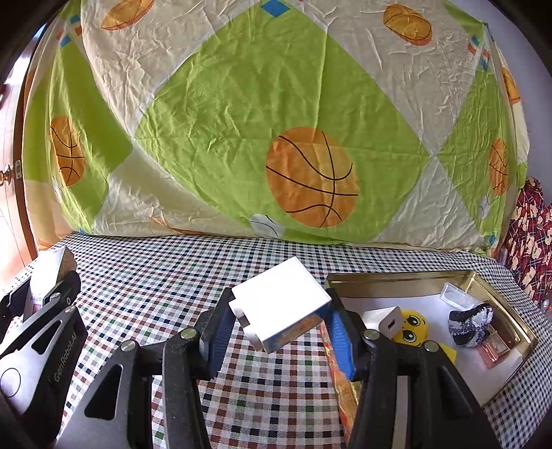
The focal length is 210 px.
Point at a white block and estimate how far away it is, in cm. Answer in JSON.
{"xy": [278, 304], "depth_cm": 9.3}
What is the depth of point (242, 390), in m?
0.142
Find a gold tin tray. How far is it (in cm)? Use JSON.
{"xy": [459, 278], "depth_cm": 24.4}
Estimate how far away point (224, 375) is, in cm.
15.3
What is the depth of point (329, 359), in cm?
17.3
